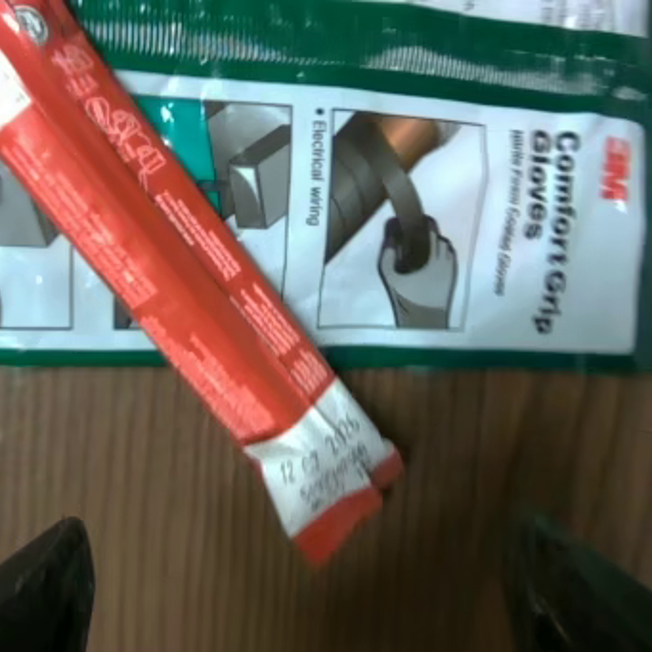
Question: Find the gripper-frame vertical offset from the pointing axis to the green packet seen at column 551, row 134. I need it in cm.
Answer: 5.4 cm up

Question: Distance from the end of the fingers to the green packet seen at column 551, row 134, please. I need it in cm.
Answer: 12.2 cm

